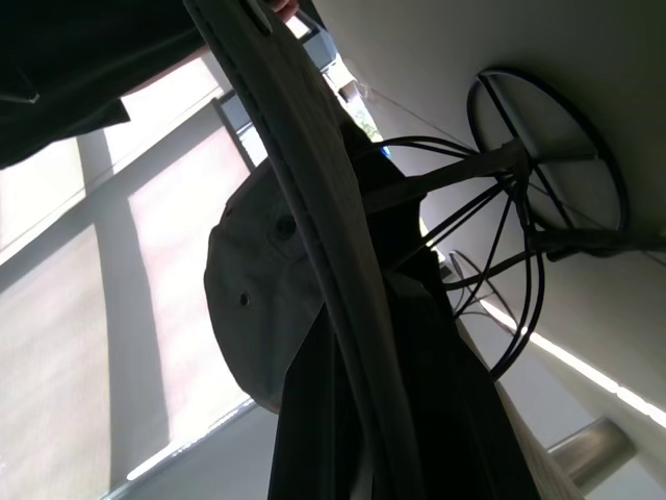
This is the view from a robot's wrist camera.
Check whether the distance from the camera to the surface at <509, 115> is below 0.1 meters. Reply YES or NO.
NO
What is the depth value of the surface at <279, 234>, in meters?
0.135 meters
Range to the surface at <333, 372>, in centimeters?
6.5 centimeters
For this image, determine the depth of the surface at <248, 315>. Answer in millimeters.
142 millimeters
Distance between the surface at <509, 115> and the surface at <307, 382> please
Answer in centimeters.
27.0 centimeters
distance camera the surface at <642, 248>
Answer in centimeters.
23.6 centimeters
